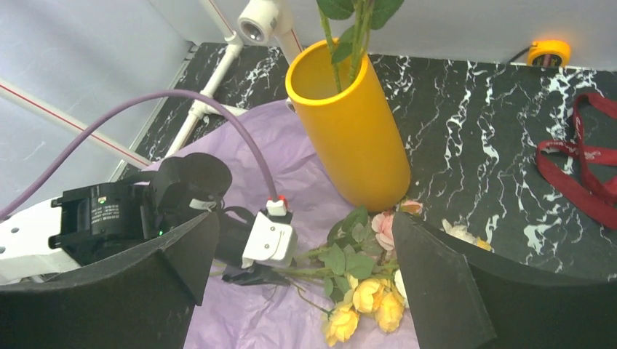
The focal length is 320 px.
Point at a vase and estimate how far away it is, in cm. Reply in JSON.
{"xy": [345, 118], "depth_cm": 31.5}
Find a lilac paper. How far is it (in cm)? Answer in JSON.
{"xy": [241, 320], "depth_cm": 51.7}
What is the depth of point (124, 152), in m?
0.61
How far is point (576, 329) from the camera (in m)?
0.05
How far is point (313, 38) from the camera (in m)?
0.70
